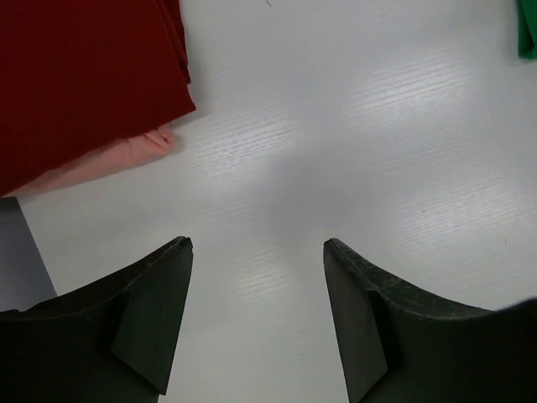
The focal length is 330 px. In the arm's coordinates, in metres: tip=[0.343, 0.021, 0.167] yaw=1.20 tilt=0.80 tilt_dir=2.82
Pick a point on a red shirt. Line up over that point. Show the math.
Red shirt: at (84, 75)
Spot straight below the gripper: (274, 209)
Error right in the image ≈ -0.132 m
Error up in the image ≈ 0.103 m
Image right, in the arm's axes = (cos(yaw), sin(yaw)) = (cos(1.20), sin(1.20)) = (0.362, 0.932)
Image up, in the arm's axes = (-sin(yaw), cos(yaw)) = (-0.932, 0.362)
Move = error right × image right + error up × image up = -0.132 × (0.362, 0.932) + 0.103 × (-0.932, 0.362) = (-0.144, -0.086) m
New position = tip + move = (0.343, 0.021) + (-0.144, -0.086) = (0.199, -0.065) m
Distance to move = √((-0.144)² + (-0.086)²) = 0.168 m
Lined up before the move (within 0.02 m)? 0.168 ≥ 0.02, so no
